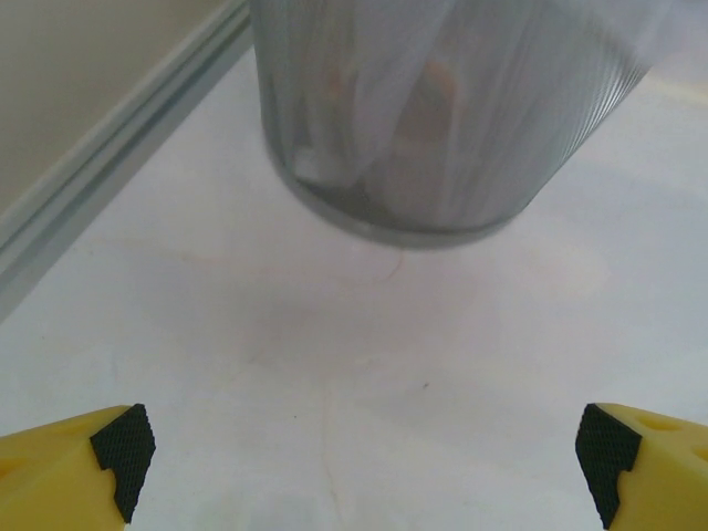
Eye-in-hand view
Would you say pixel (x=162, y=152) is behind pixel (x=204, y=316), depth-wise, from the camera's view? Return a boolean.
True
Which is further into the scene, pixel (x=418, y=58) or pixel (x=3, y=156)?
pixel (x=3, y=156)
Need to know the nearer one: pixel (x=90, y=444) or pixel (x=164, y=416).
pixel (x=90, y=444)
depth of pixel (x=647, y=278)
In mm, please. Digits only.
299
